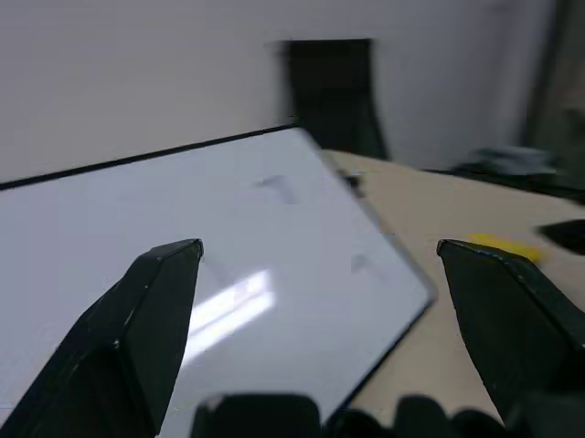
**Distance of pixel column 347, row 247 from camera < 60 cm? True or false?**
True.

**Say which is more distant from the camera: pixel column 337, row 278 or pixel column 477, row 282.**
Pixel column 337, row 278.

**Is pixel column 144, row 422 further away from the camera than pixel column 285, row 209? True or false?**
False.

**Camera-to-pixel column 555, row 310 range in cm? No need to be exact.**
Approx. 6 cm.

